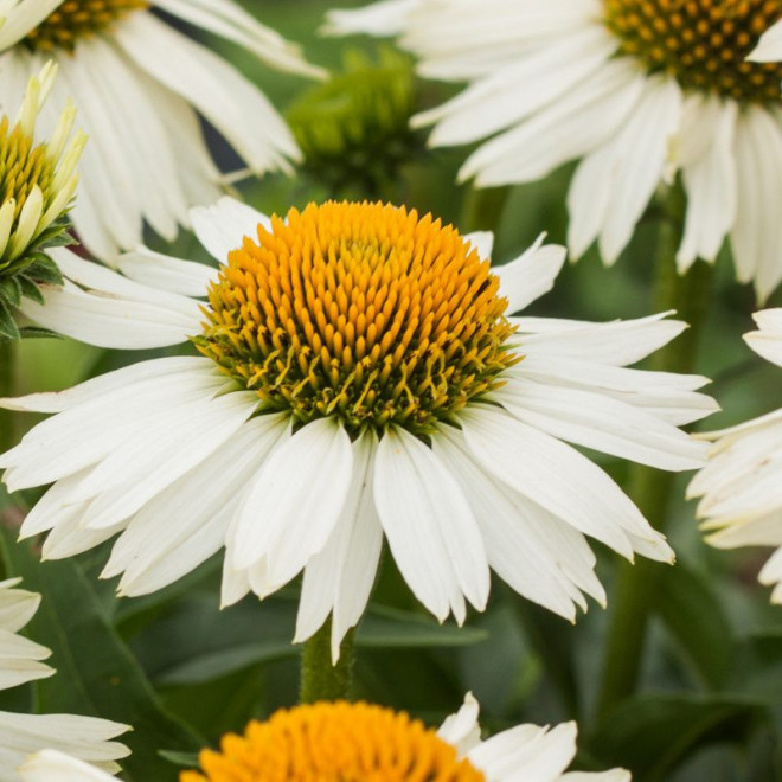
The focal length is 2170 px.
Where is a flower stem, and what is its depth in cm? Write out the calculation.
Pixel: (647, 476)
Opposite edges: (604, 715), (679, 192)
Apparent size = sqrt((679 - 604)^2 + (715 - 192)^2) = 528 px
Real size: about 7.5 cm
Depth = focal length * real size / apparent size = 2170 * 7.5 / 528 = 30.8 cm
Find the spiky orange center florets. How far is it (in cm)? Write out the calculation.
Pixel: (360, 316)
Opposite edges: (209, 300), (512, 331)
Apparent size = sqrt((512 - 209)^2 + (331 - 300)^2) = 305 px
Real size: about 3.4 cm
Depth = focal length * real size / apparent size = 2170 * 3.4 / 305 = 24.2 cm
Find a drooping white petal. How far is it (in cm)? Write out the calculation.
Pixel: (344, 558)
Opposite edges: (334, 662), (375, 435)
Apparent size = sqrt((375 - 334)^2 + (662 - 435)^2) = 231 px
Real size: about 2.4 cm
Depth = focal length * real size / apparent size = 2170 * 2.4 / 231 = 22.5 cm
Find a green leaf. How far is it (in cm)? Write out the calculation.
Pixel: (670, 730)
Opposite edges: (589, 748), (762, 710)
Apparent size = sqrt((762 - 589)^2 + (748 - 710)^2) = 177 px
Real size: about 2.5 cm
Depth = focal length * real size / apparent size = 2170 * 2.5 / 177 = 30.6 cm
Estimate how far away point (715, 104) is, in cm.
29.9
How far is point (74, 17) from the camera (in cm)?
29.2
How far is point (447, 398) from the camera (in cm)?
24.2
